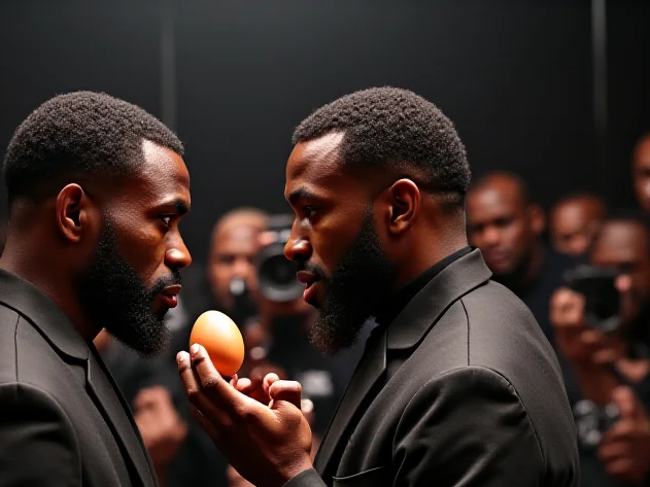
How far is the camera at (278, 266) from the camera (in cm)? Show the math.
Opposite edges: (270, 216), (283, 303)
Actual size ≈ 29.8 cm
Size in pixels = √((283 - 270)² + (303 - 216)²) = 88 px
Focal length ≈ 1000 px
Distance = focal length × actual size / size in pixels = 1000 × 29.8 / 88 = 338.6 cm
